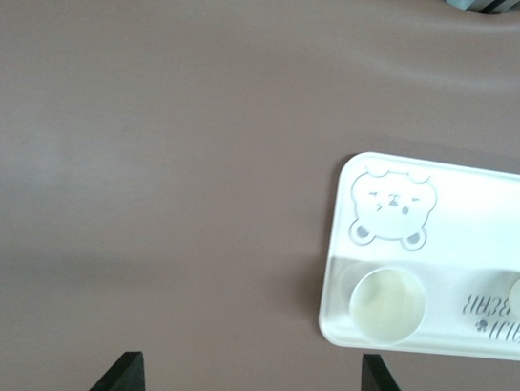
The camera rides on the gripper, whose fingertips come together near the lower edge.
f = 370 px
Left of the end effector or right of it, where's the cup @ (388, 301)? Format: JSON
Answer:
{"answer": "right"}
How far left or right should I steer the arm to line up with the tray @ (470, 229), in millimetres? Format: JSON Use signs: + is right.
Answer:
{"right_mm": 240}
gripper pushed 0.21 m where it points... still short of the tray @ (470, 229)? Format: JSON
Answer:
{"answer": true}
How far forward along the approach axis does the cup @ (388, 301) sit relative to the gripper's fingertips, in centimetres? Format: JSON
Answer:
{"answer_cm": 24.7}
